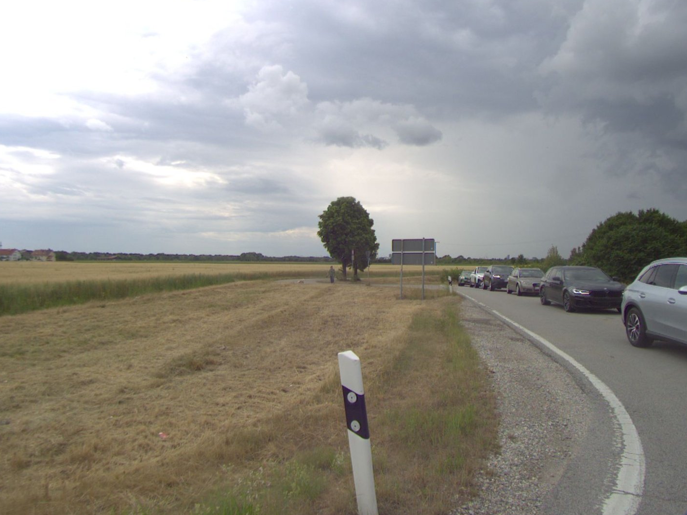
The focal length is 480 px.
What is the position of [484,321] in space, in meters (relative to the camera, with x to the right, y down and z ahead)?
(4.03, 1.76, 14.03)

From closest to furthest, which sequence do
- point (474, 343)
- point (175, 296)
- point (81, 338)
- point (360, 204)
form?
point (474, 343) → point (81, 338) → point (175, 296) → point (360, 204)

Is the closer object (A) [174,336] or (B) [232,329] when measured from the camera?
(A) [174,336]

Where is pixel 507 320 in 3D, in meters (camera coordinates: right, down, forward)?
(4.53, 1.68, 13.58)

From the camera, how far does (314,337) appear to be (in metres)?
10.3

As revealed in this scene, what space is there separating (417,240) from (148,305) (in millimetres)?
12970

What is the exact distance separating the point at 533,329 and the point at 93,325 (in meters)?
10.8

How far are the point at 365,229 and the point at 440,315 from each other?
34371mm

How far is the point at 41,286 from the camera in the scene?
56.9 ft

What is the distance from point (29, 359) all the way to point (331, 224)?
39127 mm

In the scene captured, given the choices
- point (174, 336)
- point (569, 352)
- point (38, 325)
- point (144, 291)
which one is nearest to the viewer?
point (569, 352)

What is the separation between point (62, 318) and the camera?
12.9 meters

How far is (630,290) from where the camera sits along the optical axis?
9.65m

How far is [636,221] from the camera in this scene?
178ft

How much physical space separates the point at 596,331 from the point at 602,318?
2553mm

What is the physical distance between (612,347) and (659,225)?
45027 millimetres

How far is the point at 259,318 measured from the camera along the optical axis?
44.7 feet

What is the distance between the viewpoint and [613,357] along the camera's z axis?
314 inches

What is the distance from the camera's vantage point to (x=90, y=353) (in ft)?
27.4

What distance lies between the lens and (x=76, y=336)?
10024mm

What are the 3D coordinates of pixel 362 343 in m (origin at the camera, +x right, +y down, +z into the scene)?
(0.38, 1.68, 9.76)

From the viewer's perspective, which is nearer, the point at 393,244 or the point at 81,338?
the point at 81,338

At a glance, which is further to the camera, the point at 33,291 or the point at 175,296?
the point at 175,296
